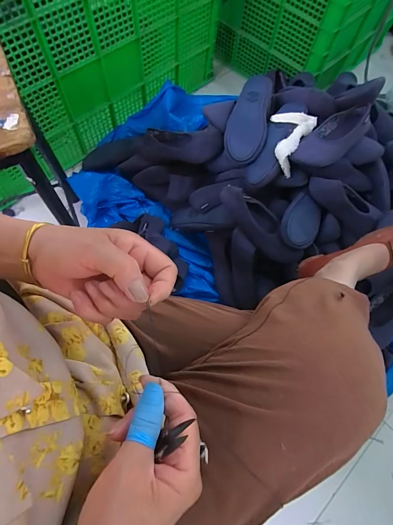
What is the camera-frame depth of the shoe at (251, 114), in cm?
77.8
